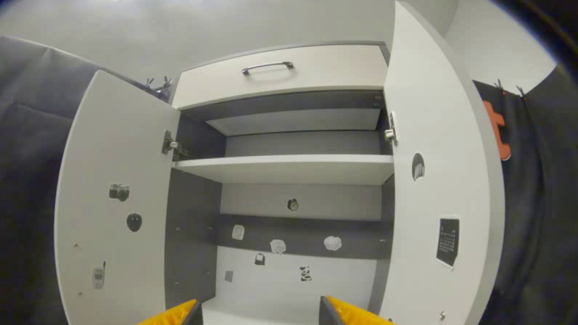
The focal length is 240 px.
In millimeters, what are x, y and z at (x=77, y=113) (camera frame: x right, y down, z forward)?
(-293, -103, 228)

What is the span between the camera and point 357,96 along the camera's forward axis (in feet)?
1.47

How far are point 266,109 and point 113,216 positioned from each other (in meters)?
0.40

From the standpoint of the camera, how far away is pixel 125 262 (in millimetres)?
290

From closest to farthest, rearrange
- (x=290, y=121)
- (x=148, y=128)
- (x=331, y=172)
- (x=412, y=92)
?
(x=412, y=92) < (x=148, y=128) < (x=331, y=172) < (x=290, y=121)

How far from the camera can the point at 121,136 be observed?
1.036ft

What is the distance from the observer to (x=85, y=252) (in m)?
0.22

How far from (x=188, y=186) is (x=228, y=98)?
0.858ft

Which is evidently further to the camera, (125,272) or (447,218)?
(125,272)

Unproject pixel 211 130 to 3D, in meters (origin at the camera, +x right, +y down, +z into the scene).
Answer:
(-0.223, -0.114, 0.655)

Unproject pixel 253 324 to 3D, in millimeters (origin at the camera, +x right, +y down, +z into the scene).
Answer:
(-89, 525, 512)

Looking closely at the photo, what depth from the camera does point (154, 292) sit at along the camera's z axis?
0.34 metres

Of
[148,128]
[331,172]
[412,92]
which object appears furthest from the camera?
[331,172]

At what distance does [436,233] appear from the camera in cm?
17.4

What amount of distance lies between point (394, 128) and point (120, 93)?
0.46m

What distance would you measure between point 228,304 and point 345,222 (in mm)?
523

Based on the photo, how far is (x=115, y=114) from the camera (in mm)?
301

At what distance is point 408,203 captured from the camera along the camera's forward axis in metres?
0.28

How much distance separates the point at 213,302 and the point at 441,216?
30.51 inches

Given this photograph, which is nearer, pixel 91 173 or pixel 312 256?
pixel 91 173

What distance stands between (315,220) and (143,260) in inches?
20.23

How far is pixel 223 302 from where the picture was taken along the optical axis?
65.1 cm

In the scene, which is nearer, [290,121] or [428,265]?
[428,265]
